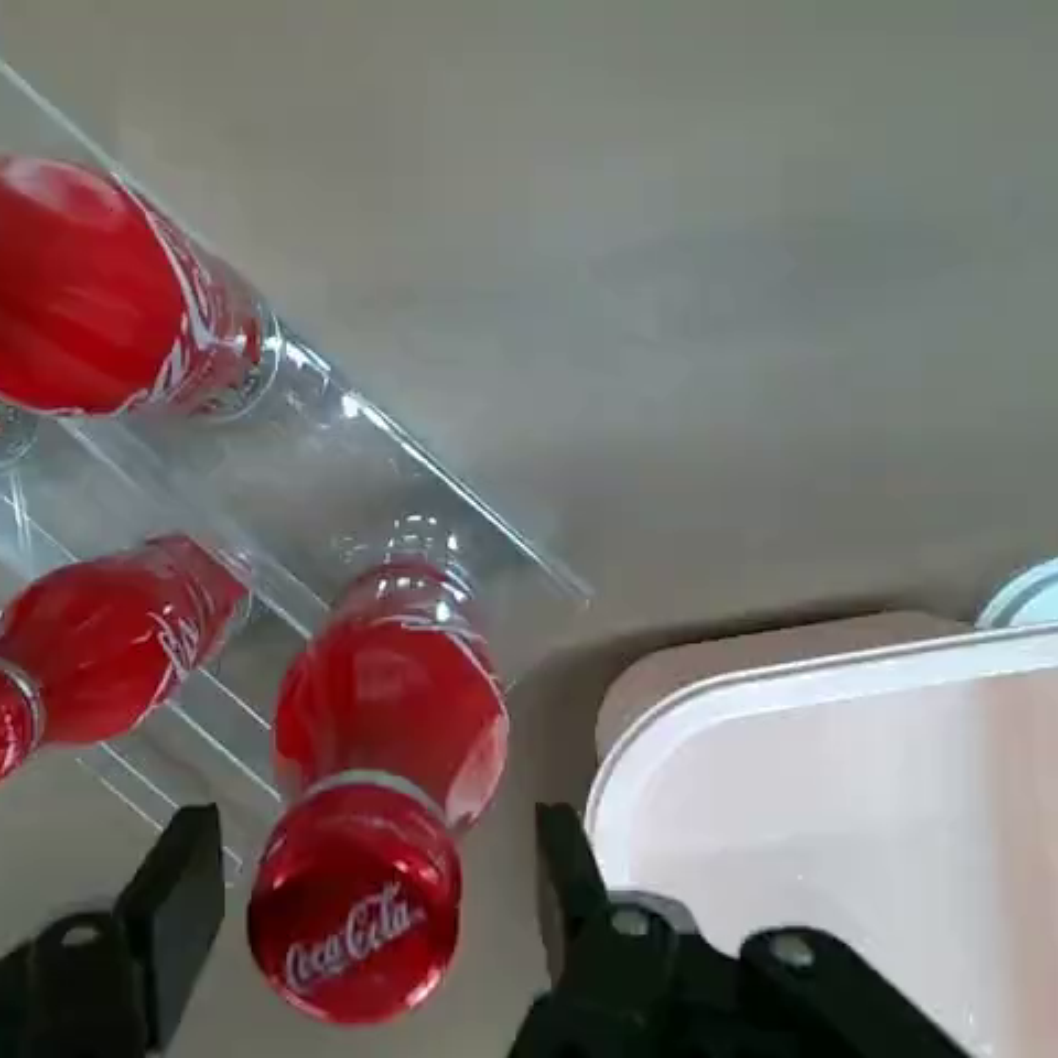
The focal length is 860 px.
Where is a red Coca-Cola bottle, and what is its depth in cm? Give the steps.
Pixel: (391, 710)
Opposite edges: (282, 778), (485, 806)
Size in the image = √((485 - 282)² + (806 - 778)²) = 205 px
True size ≈ 3.6 cm
Depth = focal length × true size / size in the image = 860 × 3.6 / 205 = 15.1 cm
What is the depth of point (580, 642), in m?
0.44
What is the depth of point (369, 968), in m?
0.11
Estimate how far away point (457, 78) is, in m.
0.41
